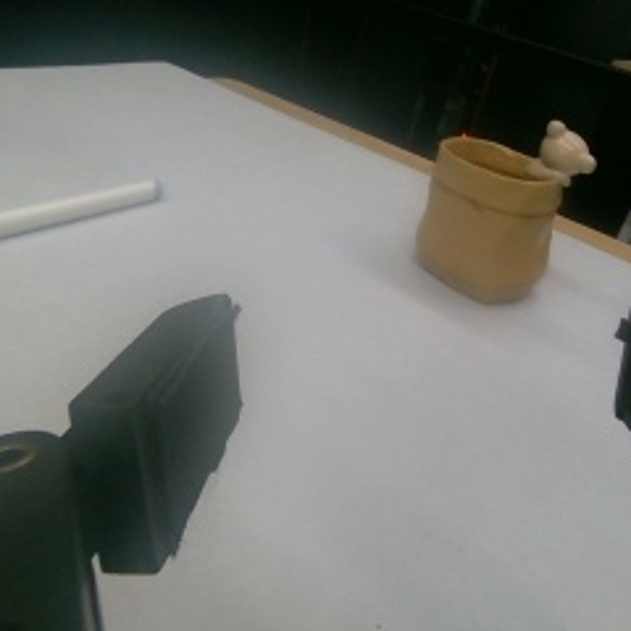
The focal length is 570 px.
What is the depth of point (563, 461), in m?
0.25
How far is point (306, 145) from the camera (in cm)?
51.9
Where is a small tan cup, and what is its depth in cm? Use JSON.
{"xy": [487, 227], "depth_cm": 32.5}
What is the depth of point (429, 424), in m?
0.25
